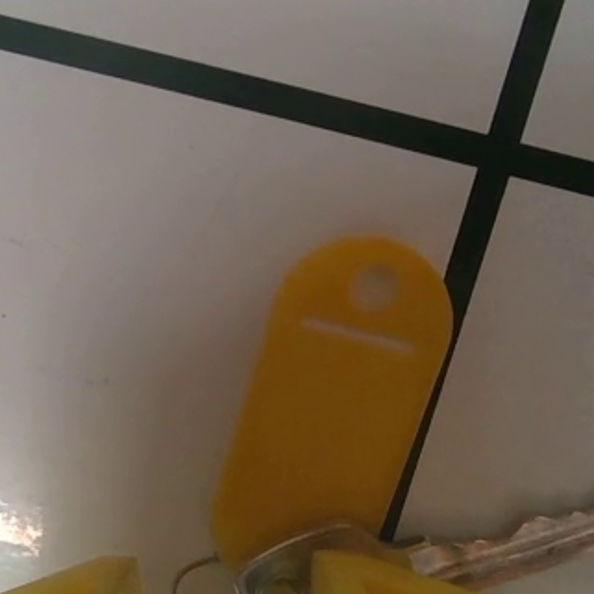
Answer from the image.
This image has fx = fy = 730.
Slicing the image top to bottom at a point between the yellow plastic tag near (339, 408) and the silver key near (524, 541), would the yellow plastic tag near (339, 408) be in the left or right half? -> left
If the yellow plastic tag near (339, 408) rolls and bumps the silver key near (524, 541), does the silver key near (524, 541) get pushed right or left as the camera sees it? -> right
